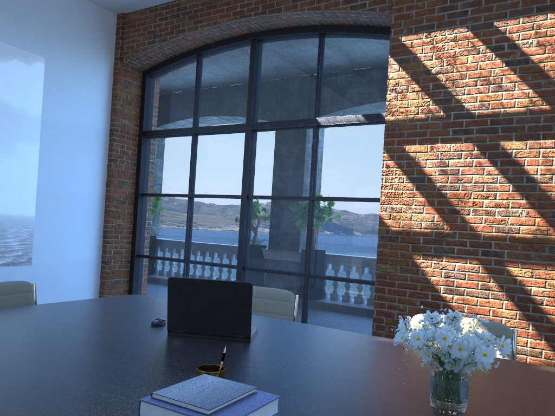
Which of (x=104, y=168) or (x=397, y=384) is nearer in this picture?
(x=397, y=384)

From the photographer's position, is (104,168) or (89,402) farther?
(104,168)

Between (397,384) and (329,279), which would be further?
(329,279)

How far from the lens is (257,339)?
227 cm

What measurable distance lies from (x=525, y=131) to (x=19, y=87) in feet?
16.4

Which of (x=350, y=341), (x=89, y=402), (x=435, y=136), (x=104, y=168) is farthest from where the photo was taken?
(x=104, y=168)

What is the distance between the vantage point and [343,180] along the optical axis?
503cm

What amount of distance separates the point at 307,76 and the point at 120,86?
8.34 ft

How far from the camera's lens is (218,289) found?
216cm

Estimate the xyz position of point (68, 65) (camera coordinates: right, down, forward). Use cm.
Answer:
(-248, -192, 569)

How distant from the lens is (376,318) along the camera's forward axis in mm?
4291

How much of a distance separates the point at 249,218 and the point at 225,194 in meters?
0.46

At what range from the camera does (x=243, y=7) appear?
5228mm

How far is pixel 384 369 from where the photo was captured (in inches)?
74.5

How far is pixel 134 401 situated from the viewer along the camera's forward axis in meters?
1.40

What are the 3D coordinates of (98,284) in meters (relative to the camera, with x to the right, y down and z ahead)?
(-2.31, 0.75, 6.22)

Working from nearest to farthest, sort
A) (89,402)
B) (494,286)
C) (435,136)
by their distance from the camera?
(89,402)
(494,286)
(435,136)

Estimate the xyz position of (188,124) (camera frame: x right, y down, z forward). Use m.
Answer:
(-1.14, -1.32, 6.17)

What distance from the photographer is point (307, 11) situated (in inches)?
190

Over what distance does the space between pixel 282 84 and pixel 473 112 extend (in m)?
2.29

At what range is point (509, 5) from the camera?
3.82 meters

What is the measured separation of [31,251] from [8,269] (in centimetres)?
31

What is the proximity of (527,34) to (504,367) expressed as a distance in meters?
2.87
